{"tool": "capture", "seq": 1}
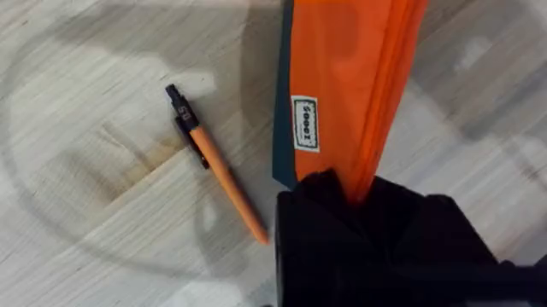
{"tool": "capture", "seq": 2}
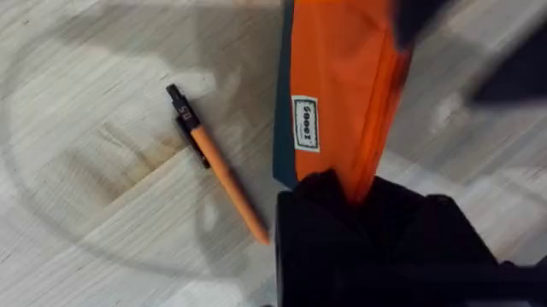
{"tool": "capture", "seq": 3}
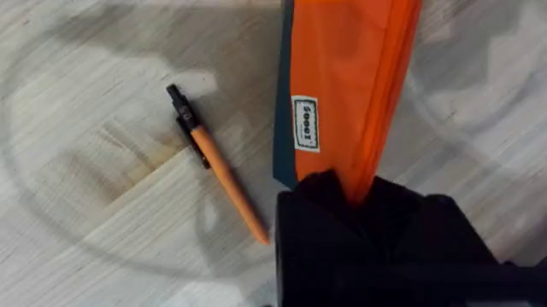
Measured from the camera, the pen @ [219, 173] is 9.1 inches away.
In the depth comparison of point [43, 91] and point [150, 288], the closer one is point [43, 91].
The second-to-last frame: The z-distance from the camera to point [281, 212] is 5.9 inches.
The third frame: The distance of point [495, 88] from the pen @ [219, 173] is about 10.4 inches.
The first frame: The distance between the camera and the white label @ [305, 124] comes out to 8.2 inches.
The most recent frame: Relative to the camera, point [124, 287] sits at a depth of 9.5 inches.
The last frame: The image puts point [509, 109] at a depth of 11.8 inches.
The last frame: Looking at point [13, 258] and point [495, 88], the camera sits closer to point [13, 258].
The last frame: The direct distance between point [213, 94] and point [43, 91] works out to 4.2 inches.
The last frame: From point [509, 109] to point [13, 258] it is 17.1 inches.
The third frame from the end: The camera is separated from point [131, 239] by 9.2 inches.
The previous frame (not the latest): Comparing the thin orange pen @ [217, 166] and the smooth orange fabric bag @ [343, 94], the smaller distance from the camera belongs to the smooth orange fabric bag.
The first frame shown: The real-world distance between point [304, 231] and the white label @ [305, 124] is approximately 3.5 inches.
